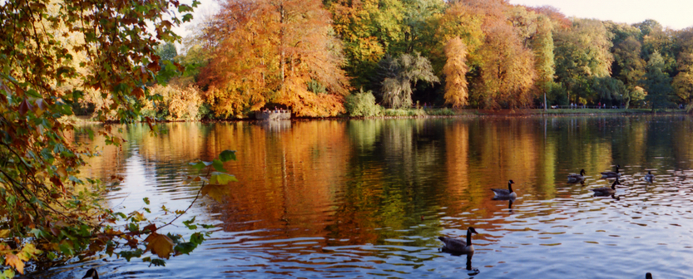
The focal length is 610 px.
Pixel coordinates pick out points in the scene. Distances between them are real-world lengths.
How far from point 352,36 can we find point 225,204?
171 feet

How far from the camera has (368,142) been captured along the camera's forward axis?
114 feet

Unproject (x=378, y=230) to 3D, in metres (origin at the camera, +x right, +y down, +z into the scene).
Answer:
(0.68, 1.92, 13.12)

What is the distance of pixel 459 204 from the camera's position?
633 inches

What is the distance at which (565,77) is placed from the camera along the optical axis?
75.8m

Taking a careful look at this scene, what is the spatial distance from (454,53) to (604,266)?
177ft

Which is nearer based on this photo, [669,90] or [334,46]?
[334,46]

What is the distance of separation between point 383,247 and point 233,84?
158 ft

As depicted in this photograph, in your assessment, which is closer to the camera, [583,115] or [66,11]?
[66,11]

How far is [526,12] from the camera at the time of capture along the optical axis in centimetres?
7384

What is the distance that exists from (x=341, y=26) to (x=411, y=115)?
1237cm

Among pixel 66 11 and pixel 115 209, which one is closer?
pixel 66 11

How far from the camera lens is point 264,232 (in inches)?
510

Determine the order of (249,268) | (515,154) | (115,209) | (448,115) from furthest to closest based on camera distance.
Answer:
1. (448,115)
2. (515,154)
3. (115,209)
4. (249,268)

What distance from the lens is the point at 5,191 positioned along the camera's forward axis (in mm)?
5650

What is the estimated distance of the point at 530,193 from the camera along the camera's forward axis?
58.1 ft

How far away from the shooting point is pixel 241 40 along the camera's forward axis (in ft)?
186

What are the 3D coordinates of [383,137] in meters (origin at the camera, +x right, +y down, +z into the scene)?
(2.31, -0.14, 38.40)

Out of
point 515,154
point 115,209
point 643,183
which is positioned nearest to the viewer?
point 115,209

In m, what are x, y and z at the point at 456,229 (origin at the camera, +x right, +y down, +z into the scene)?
(2.31, 1.90, 13.15)

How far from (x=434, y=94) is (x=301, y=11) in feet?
72.5

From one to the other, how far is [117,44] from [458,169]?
17.7m

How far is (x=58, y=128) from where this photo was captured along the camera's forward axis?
7.06 meters
